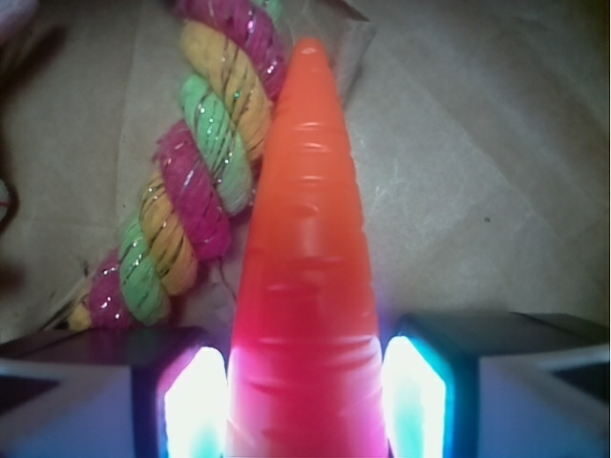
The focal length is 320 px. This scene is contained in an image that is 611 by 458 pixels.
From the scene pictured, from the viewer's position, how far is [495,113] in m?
0.09

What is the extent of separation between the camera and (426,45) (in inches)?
3.41

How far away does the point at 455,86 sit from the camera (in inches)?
3.38

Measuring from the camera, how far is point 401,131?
0.09 meters

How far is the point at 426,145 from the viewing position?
85mm

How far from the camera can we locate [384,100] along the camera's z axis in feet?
0.28

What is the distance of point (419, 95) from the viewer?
0.09 m

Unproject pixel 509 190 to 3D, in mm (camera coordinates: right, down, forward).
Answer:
(61, -12, 84)

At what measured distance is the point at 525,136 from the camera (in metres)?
0.09

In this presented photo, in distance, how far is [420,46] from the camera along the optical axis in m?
0.09
